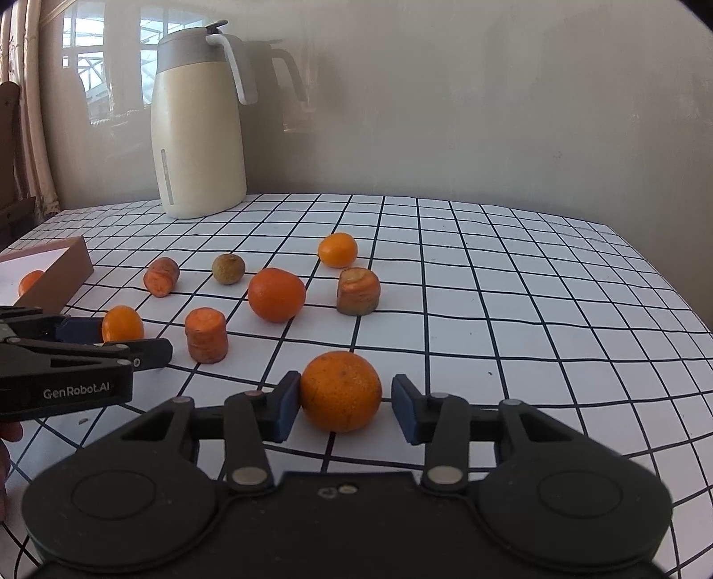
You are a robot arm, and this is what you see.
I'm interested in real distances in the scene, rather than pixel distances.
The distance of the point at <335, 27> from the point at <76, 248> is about 44.3 cm.
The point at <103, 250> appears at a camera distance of 35.1 cm.
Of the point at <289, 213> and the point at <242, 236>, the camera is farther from the point at <289, 213>.
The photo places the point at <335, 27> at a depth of 35.6 cm.
